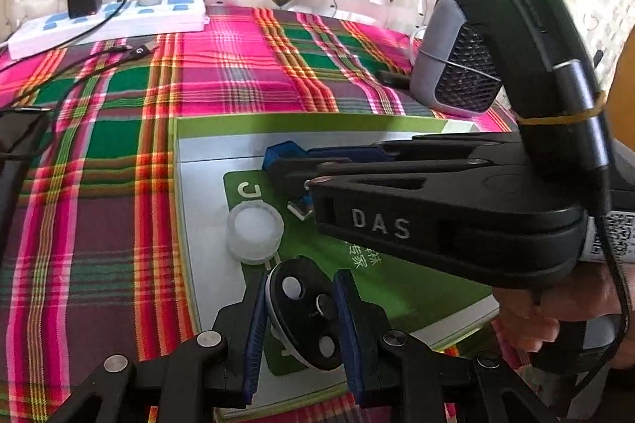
**The white cap @ column 254, row 233: how wide in cm?**
2.6 cm.

**The grey heater @ column 453, row 78 and the white cap @ column 254, row 233: which of them is farther from the lens?
[a] the white cap
[b] the grey heater**
b

**Determine the distance from the grey heater @ column 453, row 78 to the white cap @ column 254, row 233.
[a] 15.8 cm
[b] 9.9 cm
[c] 40.2 cm
[d] 25.2 cm**
d

